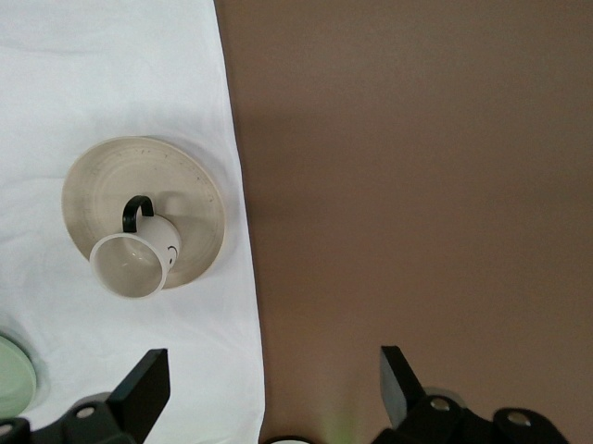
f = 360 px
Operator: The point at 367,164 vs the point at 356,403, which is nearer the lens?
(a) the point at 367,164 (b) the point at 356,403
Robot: (a) the point at 367,164
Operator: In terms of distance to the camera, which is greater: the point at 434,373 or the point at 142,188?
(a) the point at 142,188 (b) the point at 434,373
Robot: (b) the point at 434,373
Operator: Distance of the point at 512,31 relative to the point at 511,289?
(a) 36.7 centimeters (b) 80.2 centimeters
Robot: (a) 36.7 centimeters
